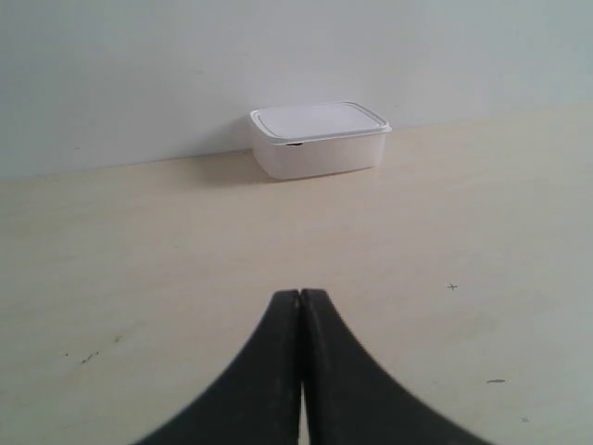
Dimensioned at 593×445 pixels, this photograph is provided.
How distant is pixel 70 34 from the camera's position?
1.794 feet

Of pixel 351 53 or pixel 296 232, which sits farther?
pixel 351 53

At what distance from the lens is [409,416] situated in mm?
64

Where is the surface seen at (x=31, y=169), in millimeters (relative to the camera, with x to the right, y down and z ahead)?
(-349, -43, 610)

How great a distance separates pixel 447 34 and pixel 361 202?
35.2 centimetres

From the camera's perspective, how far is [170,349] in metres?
0.360

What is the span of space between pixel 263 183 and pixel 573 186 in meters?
0.412

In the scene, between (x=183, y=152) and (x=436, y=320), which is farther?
(x=183, y=152)

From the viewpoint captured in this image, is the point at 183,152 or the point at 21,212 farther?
the point at 183,152

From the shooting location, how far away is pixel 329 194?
587 mm

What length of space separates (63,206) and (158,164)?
5.81 inches

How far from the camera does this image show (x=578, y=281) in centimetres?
44.0

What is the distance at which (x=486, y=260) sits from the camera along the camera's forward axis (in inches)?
18.37

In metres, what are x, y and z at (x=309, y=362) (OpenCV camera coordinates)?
(0.003, 0.033, 0.092)

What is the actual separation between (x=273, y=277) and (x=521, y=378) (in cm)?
21.9

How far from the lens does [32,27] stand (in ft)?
1.737

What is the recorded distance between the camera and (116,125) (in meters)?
0.619

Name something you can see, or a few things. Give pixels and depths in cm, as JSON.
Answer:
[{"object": "white container", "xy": [319, 139], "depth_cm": 59.6}]
